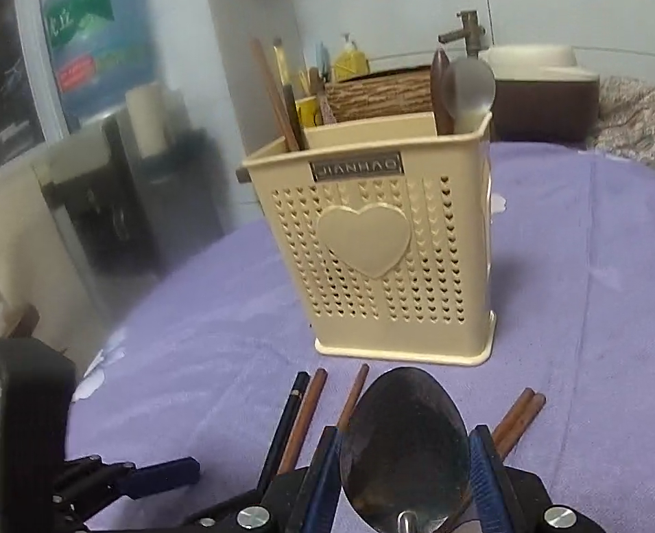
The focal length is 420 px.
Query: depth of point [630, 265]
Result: Around 12.0 inches.
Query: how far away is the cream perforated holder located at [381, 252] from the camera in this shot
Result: Roughly 9.6 inches.
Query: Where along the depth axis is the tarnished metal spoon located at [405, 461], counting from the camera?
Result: It's about 4.0 inches away.
